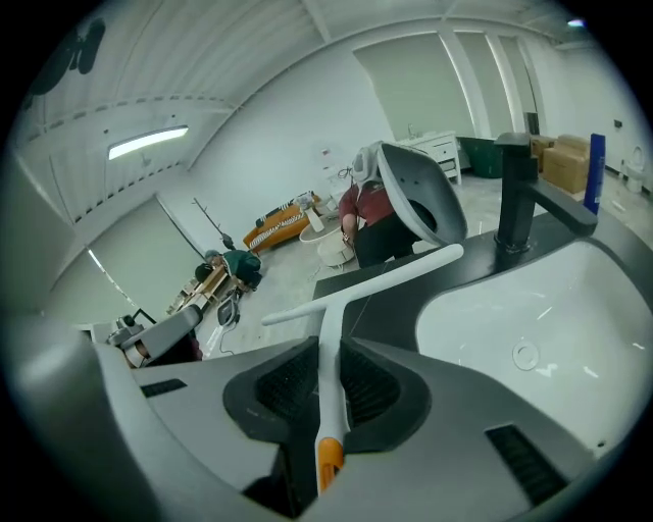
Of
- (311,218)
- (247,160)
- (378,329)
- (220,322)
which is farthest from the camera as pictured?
(247,160)

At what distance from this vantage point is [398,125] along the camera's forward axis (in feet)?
6.012

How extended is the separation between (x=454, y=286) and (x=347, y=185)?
8.266 feet

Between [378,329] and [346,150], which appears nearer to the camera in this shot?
[378,329]

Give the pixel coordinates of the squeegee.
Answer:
[330, 327]

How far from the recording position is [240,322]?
178.8 centimetres

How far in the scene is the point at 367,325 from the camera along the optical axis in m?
0.238

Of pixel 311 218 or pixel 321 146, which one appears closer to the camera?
pixel 311 218

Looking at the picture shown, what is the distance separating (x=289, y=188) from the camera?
2842 millimetres

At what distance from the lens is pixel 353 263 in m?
1.646

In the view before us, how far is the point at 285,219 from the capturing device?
9.952 ft

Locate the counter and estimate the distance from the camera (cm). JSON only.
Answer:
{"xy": [390, 311], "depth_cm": 24.0}

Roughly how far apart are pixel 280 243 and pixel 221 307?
1792 millimetres

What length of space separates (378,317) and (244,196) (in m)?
3.744

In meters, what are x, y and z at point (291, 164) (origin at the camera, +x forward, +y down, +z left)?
(2.537, -1.807, 0.707)

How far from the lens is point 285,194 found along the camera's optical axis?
293.6 centimetres

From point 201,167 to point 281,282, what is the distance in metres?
3.402

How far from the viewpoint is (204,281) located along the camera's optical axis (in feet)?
8.325

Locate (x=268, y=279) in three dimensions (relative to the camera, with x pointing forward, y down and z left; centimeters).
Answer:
(229.0, 28.0, 94.1)
